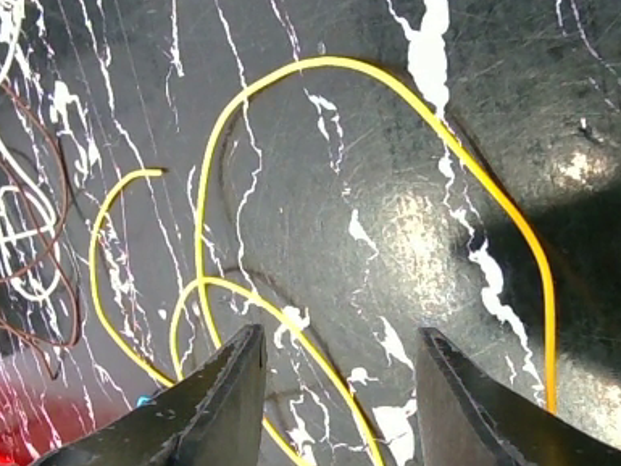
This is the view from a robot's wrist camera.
Input: Would the point at <333, 376> be farther from the viewpoint than the point at <152, 208>? Yes or no?
Output: No.
Input: Along the viewing direction, how far away is the point at <463, 357>? [m]
Output: 0.117
Input: is the point at <555, 329> behind the point at <552, 434> depth-wise
Yes or no?
Output: Yes.
Input: How far is the point at <139, 194> from me, looking through this camera? [m]
Output: 0.253
